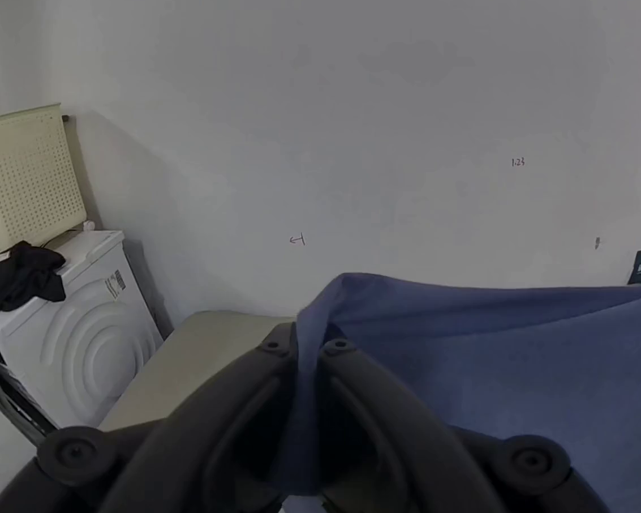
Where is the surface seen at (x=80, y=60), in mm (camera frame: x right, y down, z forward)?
(-865, -650, 773)

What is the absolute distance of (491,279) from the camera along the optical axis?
3.018 feet

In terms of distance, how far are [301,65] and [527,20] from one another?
0.614m

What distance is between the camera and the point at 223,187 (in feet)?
3.034

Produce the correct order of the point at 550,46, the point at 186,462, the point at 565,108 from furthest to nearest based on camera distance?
1. the point at 565,108
2. the point at 550,46
3. the point at 186,462

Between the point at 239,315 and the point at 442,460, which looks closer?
the point at 442,460

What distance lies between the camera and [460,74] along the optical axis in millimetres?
654

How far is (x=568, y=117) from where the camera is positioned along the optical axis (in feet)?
2.106

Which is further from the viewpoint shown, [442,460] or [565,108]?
[565,108]

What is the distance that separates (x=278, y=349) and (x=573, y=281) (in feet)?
3.827

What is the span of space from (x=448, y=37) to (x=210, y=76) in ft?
2.136

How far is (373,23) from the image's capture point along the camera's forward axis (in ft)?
2.057

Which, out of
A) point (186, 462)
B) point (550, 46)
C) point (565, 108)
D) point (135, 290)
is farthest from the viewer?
point (135, 290)

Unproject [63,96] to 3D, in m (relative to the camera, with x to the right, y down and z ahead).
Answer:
(-0.998, -0.560, 0.854)

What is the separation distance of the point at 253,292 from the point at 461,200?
2.408 ft

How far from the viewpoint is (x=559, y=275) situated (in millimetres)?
874

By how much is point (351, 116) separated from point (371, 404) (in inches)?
31.07

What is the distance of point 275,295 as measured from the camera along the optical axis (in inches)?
42.96

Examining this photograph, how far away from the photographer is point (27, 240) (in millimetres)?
739

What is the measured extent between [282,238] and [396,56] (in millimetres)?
608

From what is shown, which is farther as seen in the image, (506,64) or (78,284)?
(78,284)

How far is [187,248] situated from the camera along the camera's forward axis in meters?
1.070

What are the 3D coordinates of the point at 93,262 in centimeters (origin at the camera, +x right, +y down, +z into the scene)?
(-69.4, 4.9, 83.2)
